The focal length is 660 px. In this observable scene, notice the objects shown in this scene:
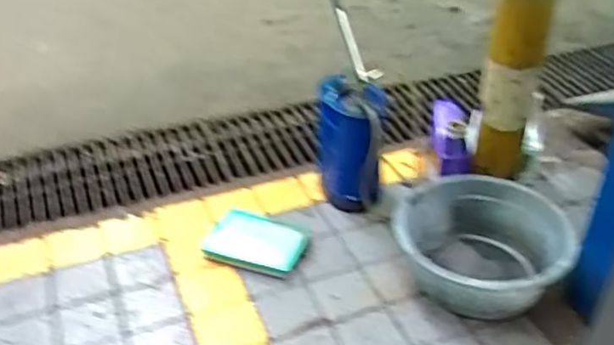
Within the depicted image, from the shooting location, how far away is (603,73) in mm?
2392

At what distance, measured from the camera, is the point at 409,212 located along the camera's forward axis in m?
1.810

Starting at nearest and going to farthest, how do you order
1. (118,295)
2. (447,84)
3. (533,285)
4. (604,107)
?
(533,285)
(118,295)
(604,107)
(447,84)

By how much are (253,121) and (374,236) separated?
0.807 metres

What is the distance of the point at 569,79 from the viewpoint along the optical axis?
227.3cm

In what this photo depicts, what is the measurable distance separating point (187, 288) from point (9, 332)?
43.4cm

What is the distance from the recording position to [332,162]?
2051 millimetres

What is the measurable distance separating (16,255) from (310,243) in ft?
2.692

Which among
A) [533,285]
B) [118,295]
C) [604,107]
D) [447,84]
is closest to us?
[533,285]

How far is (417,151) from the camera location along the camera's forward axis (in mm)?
2182

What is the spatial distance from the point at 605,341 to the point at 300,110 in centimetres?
169.2

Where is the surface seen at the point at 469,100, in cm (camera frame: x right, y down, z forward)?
(62.1, -27.3, 249.3)

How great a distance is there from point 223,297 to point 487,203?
75.0cm

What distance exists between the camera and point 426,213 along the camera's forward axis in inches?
70.65

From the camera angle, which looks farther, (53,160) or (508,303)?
(53,160)

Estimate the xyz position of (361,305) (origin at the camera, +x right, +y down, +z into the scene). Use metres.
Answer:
(0.139, 0.337, 1.647)

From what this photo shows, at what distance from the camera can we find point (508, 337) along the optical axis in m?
1.539

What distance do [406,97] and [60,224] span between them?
129.6cm

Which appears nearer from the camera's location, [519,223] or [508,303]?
[508,303]

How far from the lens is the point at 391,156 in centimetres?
218.7

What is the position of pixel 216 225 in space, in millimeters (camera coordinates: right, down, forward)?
(-266, 157, 1932)

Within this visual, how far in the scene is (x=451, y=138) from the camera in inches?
70.62

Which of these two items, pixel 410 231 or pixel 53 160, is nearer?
pixel 410 231
